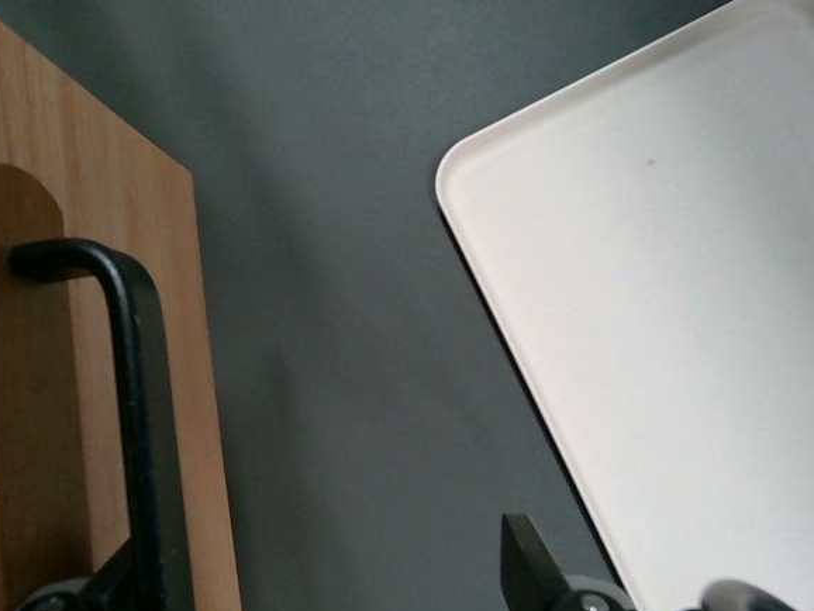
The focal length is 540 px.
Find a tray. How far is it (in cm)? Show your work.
Pixel: (631, 217)
Edge pixels: (625, 58), (625, 583)
Apparent size = 583 - 58 = 525 px
Physical size: about 34.4 cm
Depth = focal length * physical size / apparent size = 540 * 34.4 / 525 = 35.4 cm
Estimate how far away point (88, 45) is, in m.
0.441
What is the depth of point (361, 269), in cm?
38.7
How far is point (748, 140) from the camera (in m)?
0.346
